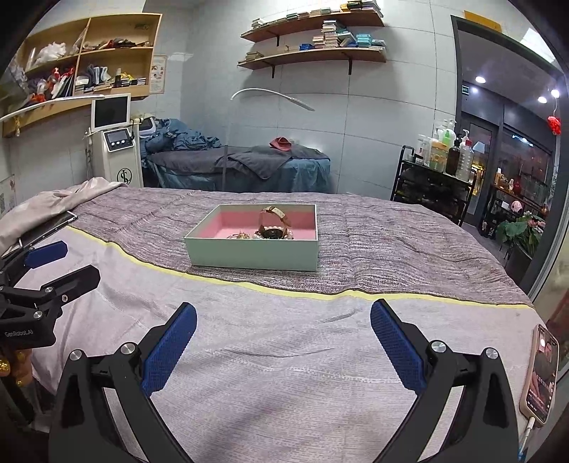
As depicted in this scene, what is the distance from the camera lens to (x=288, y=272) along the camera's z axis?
301 mm

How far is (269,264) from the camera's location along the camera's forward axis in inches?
11.94

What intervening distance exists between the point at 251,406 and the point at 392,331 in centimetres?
12.4

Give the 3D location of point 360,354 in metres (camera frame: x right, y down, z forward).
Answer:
(0.069, 0.103, 0.168)

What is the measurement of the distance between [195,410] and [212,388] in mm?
27

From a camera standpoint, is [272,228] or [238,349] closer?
[238,349]

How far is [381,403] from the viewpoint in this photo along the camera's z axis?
0.13 m

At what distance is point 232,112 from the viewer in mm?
1828

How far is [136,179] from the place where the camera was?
1.33m

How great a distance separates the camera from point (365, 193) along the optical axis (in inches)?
55.18

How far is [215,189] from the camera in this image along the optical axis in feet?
3.89

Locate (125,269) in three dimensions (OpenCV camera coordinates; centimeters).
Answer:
(-26.7, 4.9, 29.5)

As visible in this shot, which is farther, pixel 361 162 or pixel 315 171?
pixel 361 162

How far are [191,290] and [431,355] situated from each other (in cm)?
27.4

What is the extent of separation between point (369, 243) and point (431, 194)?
0.62m

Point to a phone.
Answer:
(541,373)

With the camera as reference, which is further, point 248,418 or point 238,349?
point 238,349

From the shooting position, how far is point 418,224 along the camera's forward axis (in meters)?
0.44

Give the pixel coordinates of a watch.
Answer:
[274,223]
